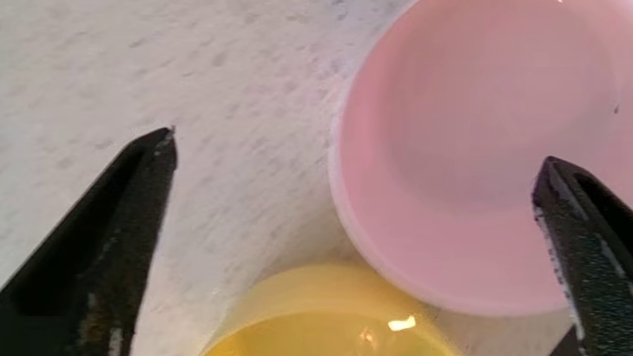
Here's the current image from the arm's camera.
How far into the scene is the surface at [197, 72], counting from the camera?
Approx. 8.5 inches.
Now find how far the pink bowl at pixel [534, 124] is from the surface at [494, 344].
Approx. 4.3 inches.
Which of the surface at [494, 344] and the pink bowl at pixel [534, 124] is the camera farther from?
The surface at [494, 344].
Give me the depth of the surface at [396, 123].
Approx. 8.9 inches.
Looking at this photo, what's the depth of the surface at [426, 343]?
Approx. 10.2 inches.
